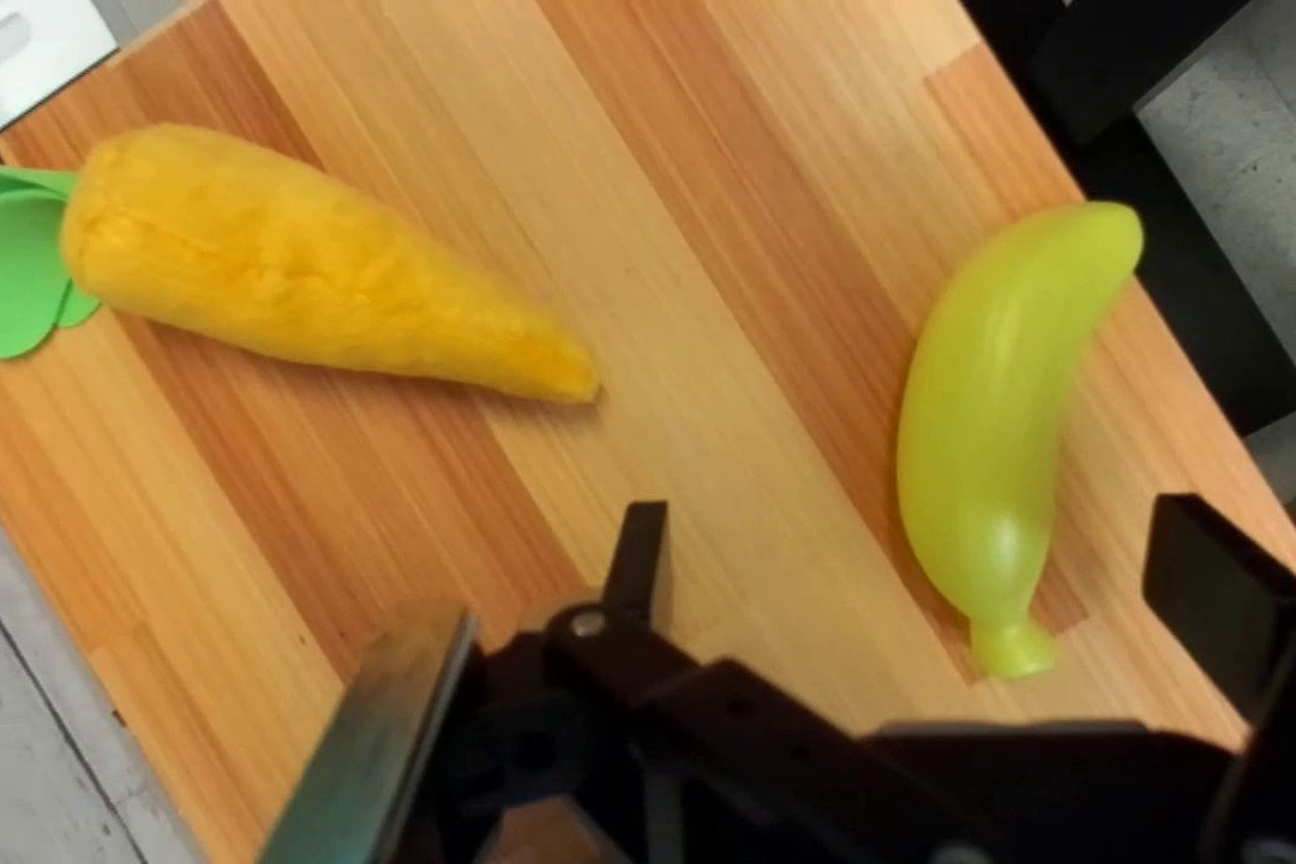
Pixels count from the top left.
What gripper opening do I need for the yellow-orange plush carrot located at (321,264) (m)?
About 0.039 m.
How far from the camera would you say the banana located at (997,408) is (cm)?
Around 19.3 cm.
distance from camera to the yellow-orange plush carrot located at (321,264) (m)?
0.182 m or so.
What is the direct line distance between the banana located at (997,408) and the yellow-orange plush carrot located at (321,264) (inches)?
5.8 in
